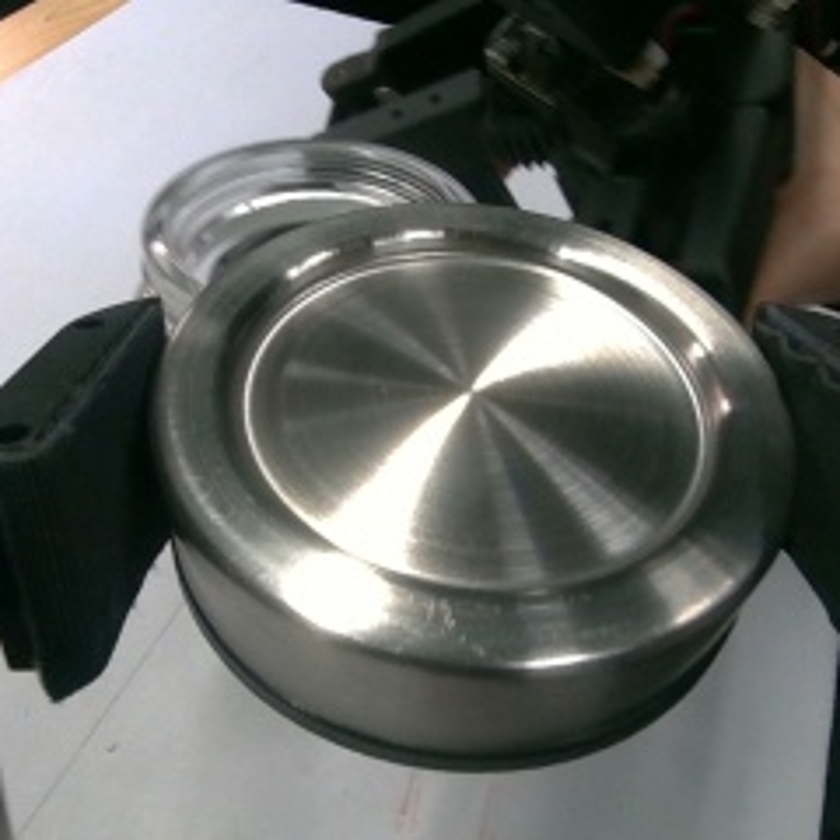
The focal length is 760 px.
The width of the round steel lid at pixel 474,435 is 7 centimetres.
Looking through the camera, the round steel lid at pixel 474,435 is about 9 centimetres away.
